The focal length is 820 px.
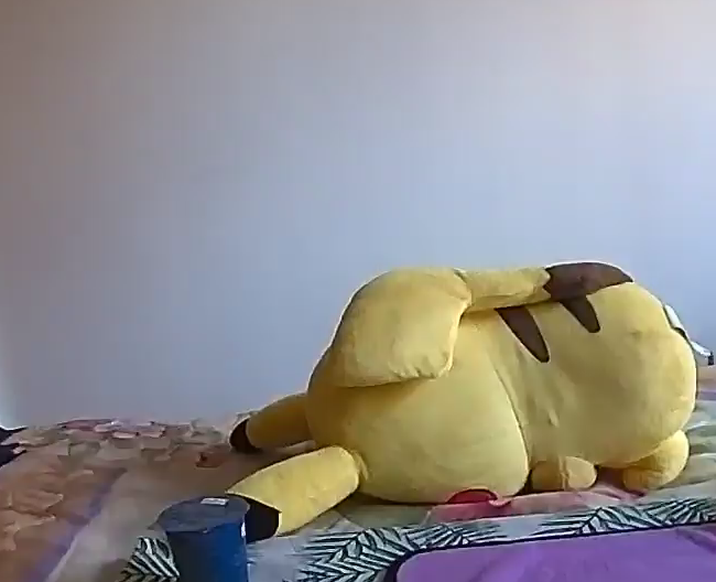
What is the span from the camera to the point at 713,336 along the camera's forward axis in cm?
170.4

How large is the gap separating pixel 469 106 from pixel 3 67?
3.594 feet

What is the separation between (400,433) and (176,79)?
128.7 centimetres

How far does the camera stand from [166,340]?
1848 millimetres

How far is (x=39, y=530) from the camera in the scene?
702 mm

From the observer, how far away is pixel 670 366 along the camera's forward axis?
0.73 m

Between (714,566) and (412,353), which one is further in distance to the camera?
(412,353)

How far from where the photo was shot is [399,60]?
5.617ft

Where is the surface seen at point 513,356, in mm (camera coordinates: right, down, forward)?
(145, 60, 756)

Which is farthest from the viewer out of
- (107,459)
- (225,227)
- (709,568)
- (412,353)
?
(225,227)

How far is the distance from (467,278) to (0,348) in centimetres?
149.7

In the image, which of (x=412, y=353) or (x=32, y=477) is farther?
(x=32, y=477)

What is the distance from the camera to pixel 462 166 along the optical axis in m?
1.73

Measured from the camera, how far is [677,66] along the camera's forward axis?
1646 millimetres

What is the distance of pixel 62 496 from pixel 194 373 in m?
1.07

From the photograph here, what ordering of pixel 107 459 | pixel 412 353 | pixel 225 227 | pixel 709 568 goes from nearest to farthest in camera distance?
pixel 709 568 < pixel 412 353 < pixel 107 459 < pixel 225 227

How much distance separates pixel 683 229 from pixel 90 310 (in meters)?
1.34

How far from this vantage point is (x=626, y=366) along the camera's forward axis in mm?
728

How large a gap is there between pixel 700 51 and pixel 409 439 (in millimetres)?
1327

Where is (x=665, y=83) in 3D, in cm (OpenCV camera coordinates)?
(64.5, -47.1, 165.2)

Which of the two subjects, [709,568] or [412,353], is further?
[412,353]

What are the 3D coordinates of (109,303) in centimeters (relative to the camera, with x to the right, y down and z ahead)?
(-57.6, 1.4, 185.1)

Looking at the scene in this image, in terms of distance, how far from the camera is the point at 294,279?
1796 millimetres
